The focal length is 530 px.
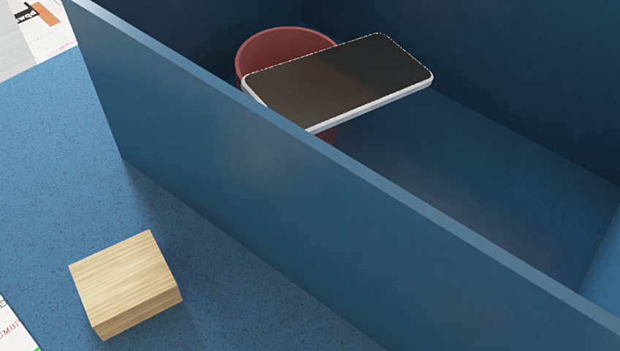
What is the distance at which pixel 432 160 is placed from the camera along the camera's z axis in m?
0.483

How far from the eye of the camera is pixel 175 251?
41.9 cm

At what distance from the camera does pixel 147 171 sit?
0.451m

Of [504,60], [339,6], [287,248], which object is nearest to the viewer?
[287,248]

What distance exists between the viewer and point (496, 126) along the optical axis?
511 millimetres

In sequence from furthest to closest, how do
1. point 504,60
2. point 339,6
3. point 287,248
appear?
point 339,6 → point 504,60 → point 287,248

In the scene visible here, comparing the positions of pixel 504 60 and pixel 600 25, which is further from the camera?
pixel 504 60

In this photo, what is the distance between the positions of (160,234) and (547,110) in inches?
13.80

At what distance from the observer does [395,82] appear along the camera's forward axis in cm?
41.6

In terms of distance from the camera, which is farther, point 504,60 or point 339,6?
point 339,6

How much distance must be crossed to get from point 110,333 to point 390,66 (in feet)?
0.959

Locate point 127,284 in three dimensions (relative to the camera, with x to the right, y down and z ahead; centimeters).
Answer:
(-12.8, 7.6, 37.1)

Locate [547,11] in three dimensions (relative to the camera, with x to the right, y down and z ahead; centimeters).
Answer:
(18.5, -12.8, 41.3)

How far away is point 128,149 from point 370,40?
0.733ft

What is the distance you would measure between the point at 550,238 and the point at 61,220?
0.402 metres

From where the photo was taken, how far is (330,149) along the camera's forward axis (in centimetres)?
26.9

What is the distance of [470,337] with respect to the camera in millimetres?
295

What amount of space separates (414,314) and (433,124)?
0.782 feet

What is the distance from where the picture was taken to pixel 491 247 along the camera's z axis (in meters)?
0.240

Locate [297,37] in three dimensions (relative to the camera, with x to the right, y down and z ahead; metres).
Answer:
(-0.011, -0.122, 0.468)

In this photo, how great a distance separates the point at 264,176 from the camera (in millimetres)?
323

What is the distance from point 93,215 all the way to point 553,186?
0.397m
